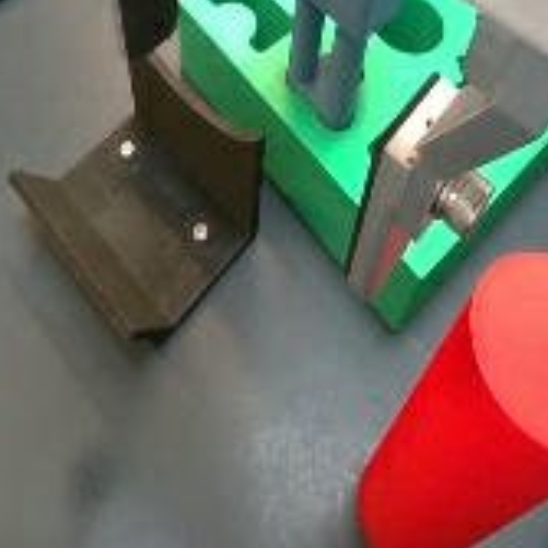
Input: What margin of depth does the spot at x=113, y=155 have over the spot at x=251, y=454 in inches?
Output: Estimated 2.5 inches.
Input: How much distance separates the camera from the spot at x=168, y=178 in inches?
Output: It's about 13.6 inches away.
Input: Am I right that the spot at x=41, y=398 is closer to the camera than the spot at x=1, y=123, or not?
Output: yes
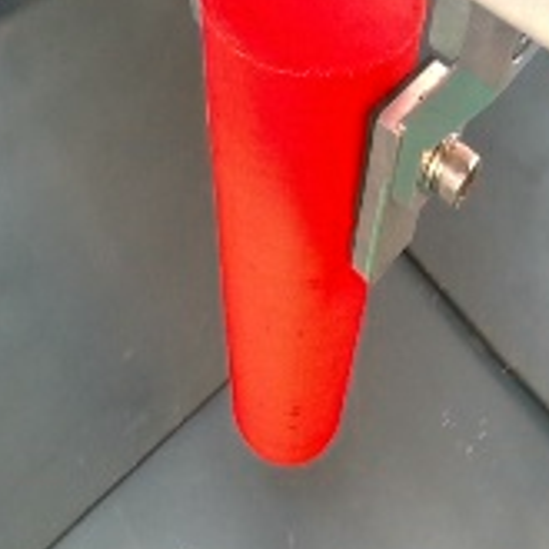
Input: What margin of depth does the spot at x=424, y=211 have over the spot at x=227, y=211 in inches?
Output: Estimated 9.4 inches.
Input: How much distance separates the camera from the spot at x=197, y=257 in inches?
Output: It's about 13.3 inches away.
Input: Am I right that the spot at x=174, y=58 is closer to the camera than the spot at x=234, y=108, or not?
Output: no
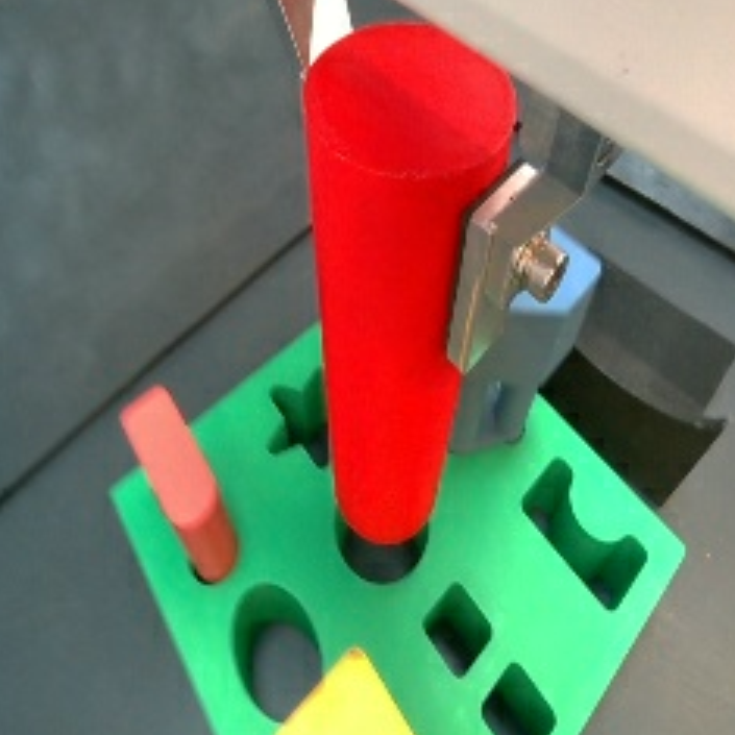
Input: What margin of depth does the spot at x=201, y=320 have over the spot at x=23, y=339 in inches?
Output: Estimated 2.6 inches.
Input: How much distance separates the camera from the spot at x=420, y=258 in inches?
Output: It's about 5.0 inches away.
Input: Am I right that the spot at x=492, y=35 is closer to the camera than the spot at x=132, y=652, or not?
Output: yes
